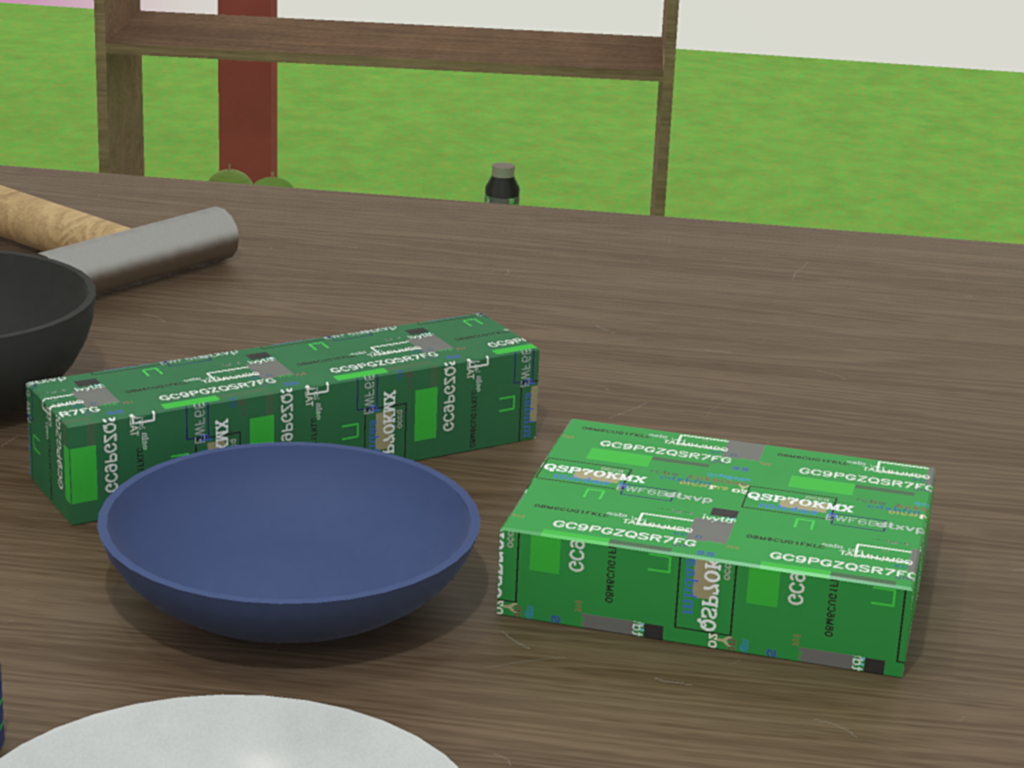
Are the camera and the hammer near 116,244 separated by more than 70 cm? Answer yes or no.
yes

Are the camera and the box near 285,400 separated by more than 40 cm? Answer yes or no.
yes

Are the camera and the bowl near 288,538 separated by more than 40 cm? Answer yes or no.
yes

